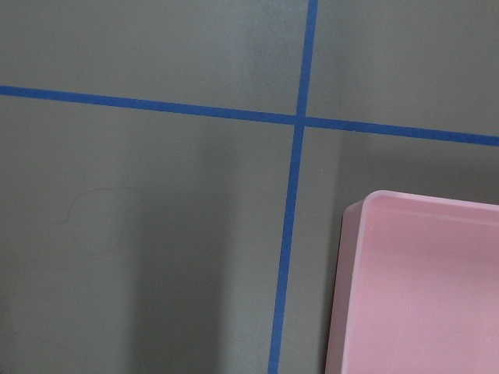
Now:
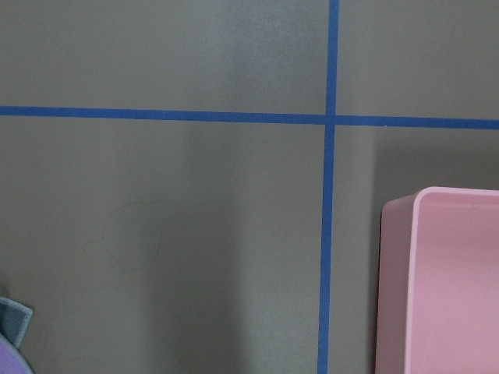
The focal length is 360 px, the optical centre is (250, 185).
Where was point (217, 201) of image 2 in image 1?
[183, 192]
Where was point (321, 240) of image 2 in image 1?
[282, 238]
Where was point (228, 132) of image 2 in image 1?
[199, 126]
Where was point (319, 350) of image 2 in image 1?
[271, 347]
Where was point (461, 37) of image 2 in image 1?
[434, 50]
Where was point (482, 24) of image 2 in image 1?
[455, 39]
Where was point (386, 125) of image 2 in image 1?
[354, 131]
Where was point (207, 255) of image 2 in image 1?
[168, 245]
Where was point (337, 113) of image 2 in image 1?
[307, 115]
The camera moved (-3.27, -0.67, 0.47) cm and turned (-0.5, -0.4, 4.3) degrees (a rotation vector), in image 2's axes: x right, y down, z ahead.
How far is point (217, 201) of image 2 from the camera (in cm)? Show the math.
Match in image 1: (183, 192)
Lens distortion: small
With the camera's turn undone = (183, 192) rotated by (0.5, 0.4, -4.3) degrees = (186, 194)
Parallax in x = 186 − 217 = -31 px
Pixels from centre = 186 − 250 = -64 px
Depth = (focal length × move right − pixels from centre × move ahead) / parallax = (360 × (-3.27) − (-64) × 0.47) / (-31) = (-1177.2 − (-30.08)) / (-31) = -1147.12 / (-31) = 37.0 cm
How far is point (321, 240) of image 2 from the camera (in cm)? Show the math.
Match in image 1: (282, 238)
Lens distortion: small
With the camera's turn undone = (282, 238) rotated by (0.5, 0.4, -4.3) degrees = (288, 232)
Parallax in x = 288 − 321 = -33 px
Pixels from centre = 288 − 250 = 38 px
Depth = (focal length × move right − pixels from centre × move ahead) / parallax = (360 × (-3.27) − 38 × 0.47) / (-33) = (-1177.2 − 17.86) / (-33) = -1195.06 / (-33) = 36.2 cm
